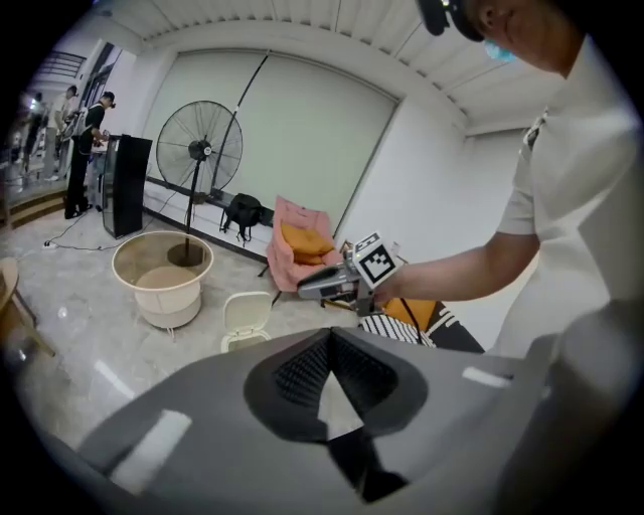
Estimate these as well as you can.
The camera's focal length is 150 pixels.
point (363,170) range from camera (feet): 5.6
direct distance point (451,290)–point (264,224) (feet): 6.5
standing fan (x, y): (197,153)
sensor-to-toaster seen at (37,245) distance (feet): Not found
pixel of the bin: (245,319)
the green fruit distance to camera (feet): No green fruit in this image
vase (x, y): Can't see any vase
